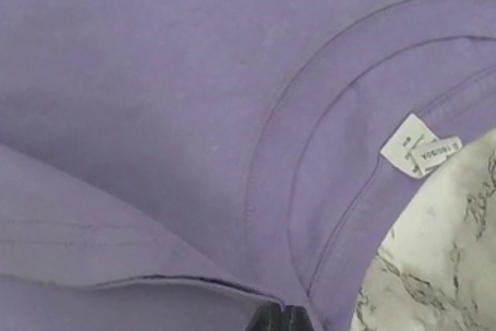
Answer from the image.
the neck label located at column 420, row 148 real width (centimetres) = 2.6
the neck label located at column 420, row 148 observed depth (centimetres) = 28.0
